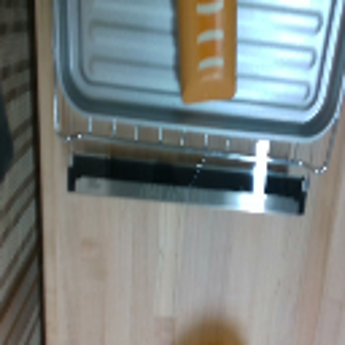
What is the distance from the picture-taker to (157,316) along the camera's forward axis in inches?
18.02

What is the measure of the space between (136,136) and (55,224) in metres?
0.142

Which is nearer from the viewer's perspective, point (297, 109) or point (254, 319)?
point (297, 109)

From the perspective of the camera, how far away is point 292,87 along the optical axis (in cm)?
32.1

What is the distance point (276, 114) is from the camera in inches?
12.91

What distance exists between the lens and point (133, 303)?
451 millimetres

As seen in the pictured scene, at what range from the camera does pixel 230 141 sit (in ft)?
1.252

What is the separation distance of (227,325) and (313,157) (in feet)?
0.672

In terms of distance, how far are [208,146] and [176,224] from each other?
92 mm

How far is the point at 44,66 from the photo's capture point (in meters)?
0.363

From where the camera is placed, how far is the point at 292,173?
15.36 inches

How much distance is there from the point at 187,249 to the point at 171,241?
2.3 centimetres

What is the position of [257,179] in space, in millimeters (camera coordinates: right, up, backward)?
(99, -7, -391)

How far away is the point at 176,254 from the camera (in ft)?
1.425

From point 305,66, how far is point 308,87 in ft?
0.052

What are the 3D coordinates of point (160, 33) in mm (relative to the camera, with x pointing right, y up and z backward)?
(-12, 98, -318)

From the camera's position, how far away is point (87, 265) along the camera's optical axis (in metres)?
0.435

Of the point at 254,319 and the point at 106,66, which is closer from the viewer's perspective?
the point at 106,66

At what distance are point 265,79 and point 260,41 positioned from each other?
0.089 feet

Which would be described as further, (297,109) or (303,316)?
(303,316)

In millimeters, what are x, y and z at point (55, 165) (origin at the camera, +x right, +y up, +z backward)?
(-140, 5, -399)
